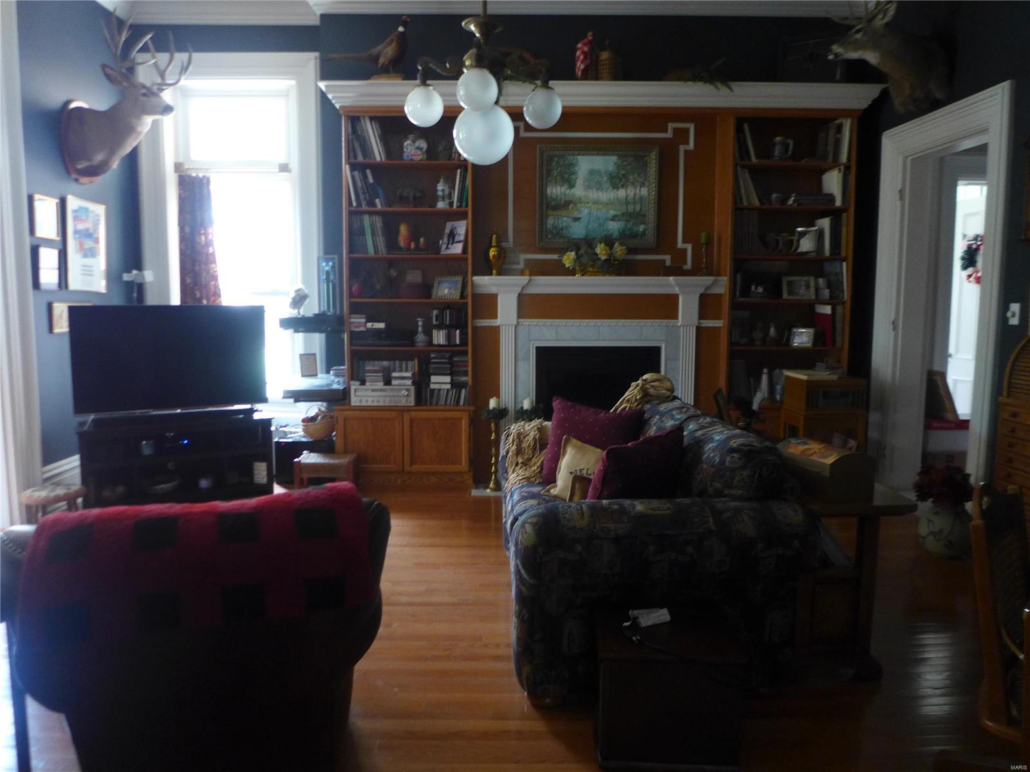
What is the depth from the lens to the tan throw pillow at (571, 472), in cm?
276.7
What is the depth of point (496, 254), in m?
4.79
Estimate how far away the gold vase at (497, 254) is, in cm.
485.1
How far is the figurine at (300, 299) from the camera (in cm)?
503.8
